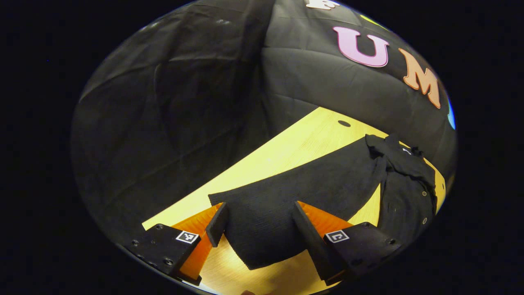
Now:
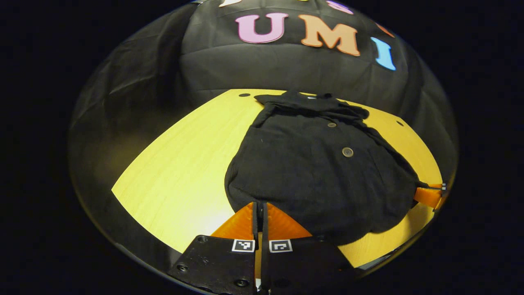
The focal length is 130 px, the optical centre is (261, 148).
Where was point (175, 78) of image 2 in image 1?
[253, 72]
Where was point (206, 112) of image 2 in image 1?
[315, 137]
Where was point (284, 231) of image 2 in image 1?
on the gripper
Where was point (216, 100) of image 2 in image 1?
[316, 120]
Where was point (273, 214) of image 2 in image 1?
on the gripper
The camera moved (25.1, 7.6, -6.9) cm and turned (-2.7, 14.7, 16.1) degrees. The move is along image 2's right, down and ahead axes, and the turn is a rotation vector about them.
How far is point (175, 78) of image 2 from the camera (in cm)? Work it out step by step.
In image 1: (253, 72)
Lens distortion: too large to triangulate
Estimated depth ≈ 62.1 cm
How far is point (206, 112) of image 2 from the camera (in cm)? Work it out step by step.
In image 1: (315, 137)
Lens distortion: too large to triangulate
Estimated depth ≈ 43.8 cm
